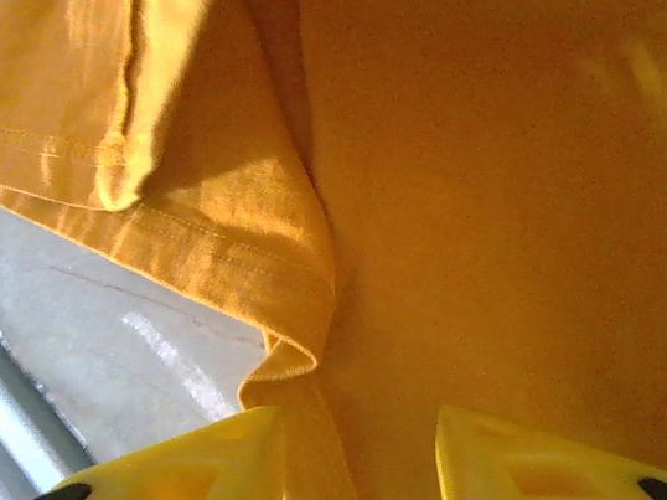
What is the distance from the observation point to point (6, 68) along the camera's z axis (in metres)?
0.183

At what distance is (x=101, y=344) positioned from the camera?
0.162 m

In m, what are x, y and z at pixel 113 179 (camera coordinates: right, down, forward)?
(-0.073, -0.024, 0.165)

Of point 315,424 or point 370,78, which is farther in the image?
point 370,78

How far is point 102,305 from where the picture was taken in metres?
0.164

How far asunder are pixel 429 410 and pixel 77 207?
0.436 ft

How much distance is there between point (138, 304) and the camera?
6.38 inches

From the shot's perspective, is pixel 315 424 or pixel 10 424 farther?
pixel 10 424

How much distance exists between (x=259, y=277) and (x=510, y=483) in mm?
90

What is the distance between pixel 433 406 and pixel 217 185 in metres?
0.094

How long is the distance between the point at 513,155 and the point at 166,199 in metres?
0.111

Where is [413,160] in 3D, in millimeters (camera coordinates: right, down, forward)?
(25, -28, 150)

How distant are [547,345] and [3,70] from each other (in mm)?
210

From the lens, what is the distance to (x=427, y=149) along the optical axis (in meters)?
0.151

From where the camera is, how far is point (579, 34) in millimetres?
148

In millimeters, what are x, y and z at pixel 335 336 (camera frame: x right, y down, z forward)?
(1, 26, 145)

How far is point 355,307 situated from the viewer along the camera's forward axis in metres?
0.145

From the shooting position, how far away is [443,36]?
0.157 m

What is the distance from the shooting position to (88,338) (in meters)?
0.163

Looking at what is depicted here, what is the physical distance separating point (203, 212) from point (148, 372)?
2.12 inches
